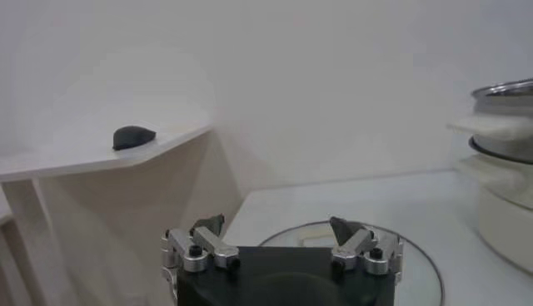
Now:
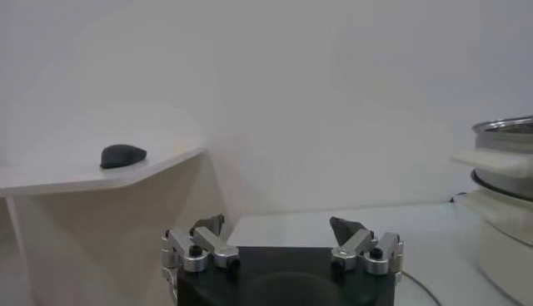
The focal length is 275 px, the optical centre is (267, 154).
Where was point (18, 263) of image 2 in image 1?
[50, 238]
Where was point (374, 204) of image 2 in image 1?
[379, 174]
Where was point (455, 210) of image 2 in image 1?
[457, 178]
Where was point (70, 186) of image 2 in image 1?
[87, 166]
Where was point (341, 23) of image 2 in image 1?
out of view
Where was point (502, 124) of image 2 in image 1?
[503, 88]
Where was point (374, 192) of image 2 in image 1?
[379, 161]
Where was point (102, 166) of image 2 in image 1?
[115, 148]
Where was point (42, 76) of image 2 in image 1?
[50, 62]
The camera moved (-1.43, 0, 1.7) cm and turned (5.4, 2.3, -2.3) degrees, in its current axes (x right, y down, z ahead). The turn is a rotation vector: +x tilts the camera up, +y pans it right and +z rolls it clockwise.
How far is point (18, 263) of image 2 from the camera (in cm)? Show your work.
In image 1: (50, 238)
Lens distortion: small
Corrected for the turn = (50, 238) rotated by (-5.4, -2.3, 2.3) degrees = (20, 261)
Shift in x = 20 - 18 = 2 px, too small to triangulate
Estimated depth ≈ 84.7 cm
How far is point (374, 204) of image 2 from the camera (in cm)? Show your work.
In image 1: (379, 174)
Lens distortion: small
Corrected for the turn = (379, 174) rotated by (-5.4, -2.3, 2.3) degrees = (366, 204)
Shift in x = 366 - 374 = -8 px, too small to triangulate
Estimated depth ≈ 71.3 cm
